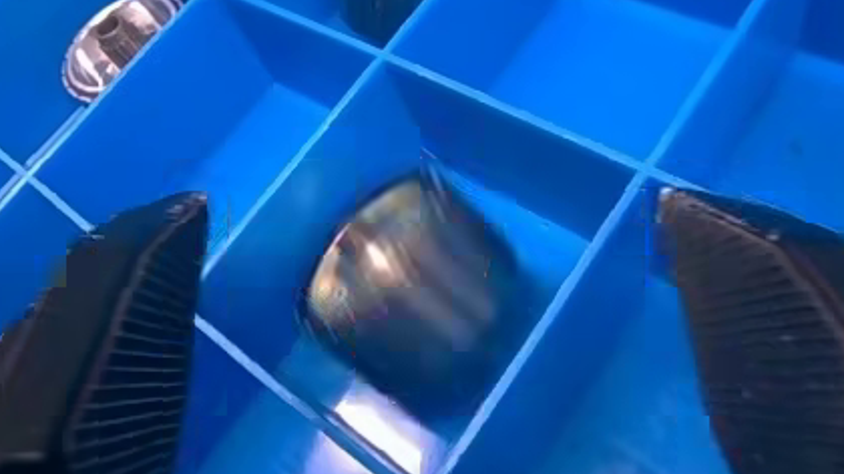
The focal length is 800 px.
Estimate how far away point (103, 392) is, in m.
0.07
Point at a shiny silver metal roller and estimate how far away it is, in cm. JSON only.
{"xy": [408, 280], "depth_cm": 13.1}
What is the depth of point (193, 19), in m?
0.17
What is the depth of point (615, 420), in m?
0.13
